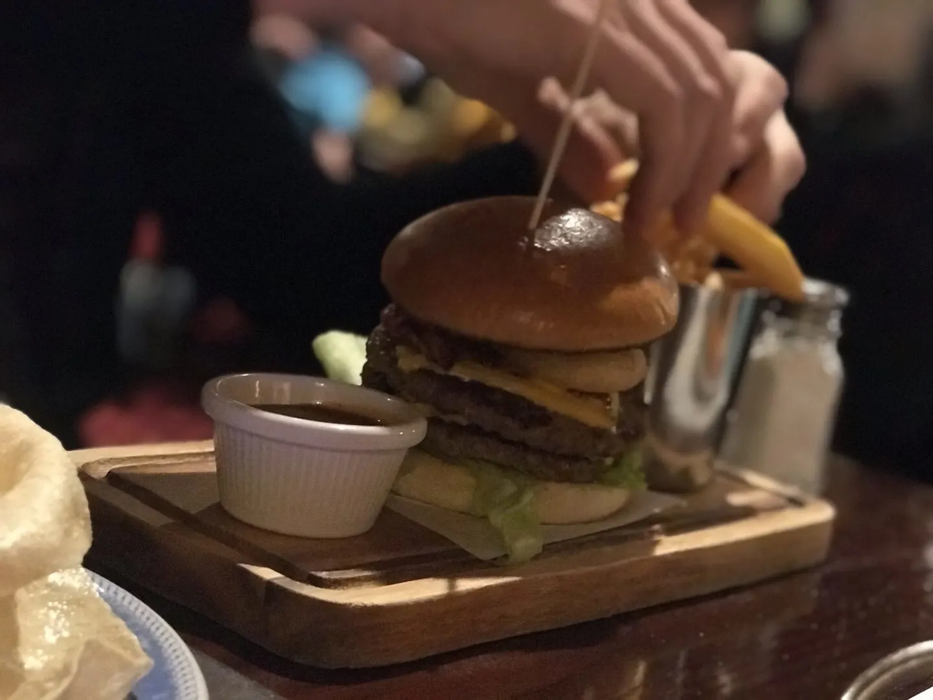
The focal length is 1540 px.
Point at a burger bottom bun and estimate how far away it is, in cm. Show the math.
Pixel: (462, 486)
Endpoints: (398, 479), (623, 507)
Span in pixels = sqrt((623 - 398)^2 + (507 - 479)^2) = 227 px
Actual span: about 8.0 cm
Depth = focal length * actual span / span in pixels = 1540 * 8.0 / 227 = 54.3 cm
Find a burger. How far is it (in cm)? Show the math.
Pixel: (521, 360)
Endpoints: (510, 197), (532, 555)
Span in pixels = sqrt((532 - 510)^2 + (555 - 197)^2) = 359 px
Actual span: about 12.7 cm
Depth = focal length * actual span / span in pixels = 1540 * 12.7 / 359 = 54.5 cm
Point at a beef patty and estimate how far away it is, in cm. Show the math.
Pixel: (503, 413)
Endpoints: (363, 371), (626, 449)
Span in pixels = sqrt((626 - 363)^2 + (449 - 371)^2) = 274 px
Actual span: about 9.7 cm
Depth = focal length * actual span / span in pixels = 1540 * 9.7 / 274 = 54.5 cm
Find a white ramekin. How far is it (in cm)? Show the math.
Pixel: (306, 454)
Endpoints: (214, 439), (398, 470)
Span in pixels = sqrt((398 - 214)^2 + (470 - 439)^2) = 187 px
Actual span: about 5.9 cm
Depth = focal length * actual span / span in pixels = 1540 * 5.9 / 187 = 48.6 cm
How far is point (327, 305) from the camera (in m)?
0.831
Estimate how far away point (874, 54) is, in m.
0.974
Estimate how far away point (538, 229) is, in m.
0.547
